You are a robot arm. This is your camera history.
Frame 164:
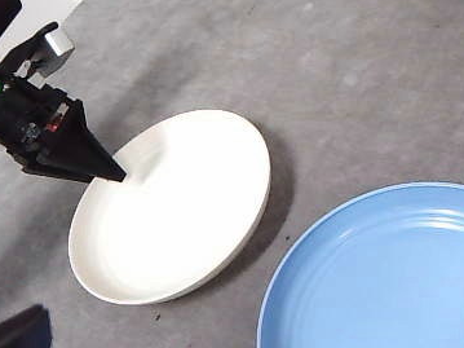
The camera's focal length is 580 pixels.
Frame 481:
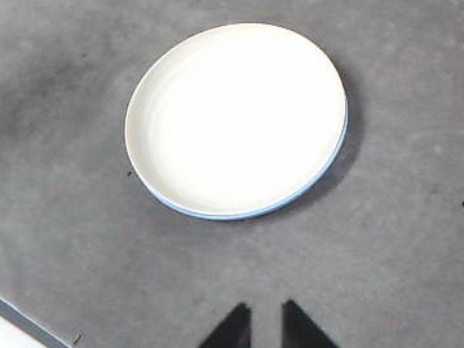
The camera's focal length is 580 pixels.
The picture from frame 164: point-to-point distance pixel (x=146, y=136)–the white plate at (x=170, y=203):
8.1 cm
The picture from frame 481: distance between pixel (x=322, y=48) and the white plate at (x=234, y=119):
12.0 cm
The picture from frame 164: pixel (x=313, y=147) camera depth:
49.9 cm
